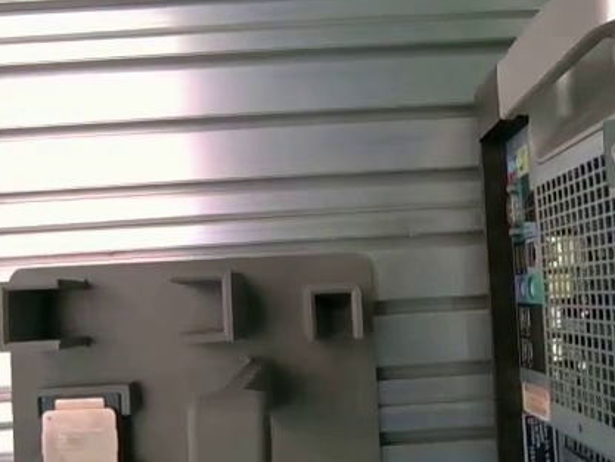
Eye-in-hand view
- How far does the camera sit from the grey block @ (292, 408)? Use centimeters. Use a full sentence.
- The grey block @ (292, 408) is at a depth of 34.4 centimeters.
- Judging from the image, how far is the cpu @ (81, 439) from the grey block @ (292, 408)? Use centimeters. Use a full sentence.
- Going straight from the cpu @ (81, 439) to the grey block @ (292, 408) covers 12.2 centimeters.
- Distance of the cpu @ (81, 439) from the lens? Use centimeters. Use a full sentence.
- The estimated depth of the cpu @ (81, 439) from the camera is 32.7 centimeters.
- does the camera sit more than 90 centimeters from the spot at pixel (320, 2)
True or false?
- false
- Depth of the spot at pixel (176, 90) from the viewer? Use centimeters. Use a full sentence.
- The spot at pixel (176, 90) lies at roughly 37.2 centimeters from the camera.
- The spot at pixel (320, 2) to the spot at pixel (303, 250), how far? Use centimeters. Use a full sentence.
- The actual distance between the spot at pixel (320, 2) and the spot at pixel (303, 250) is close to 15.6 centimeters.
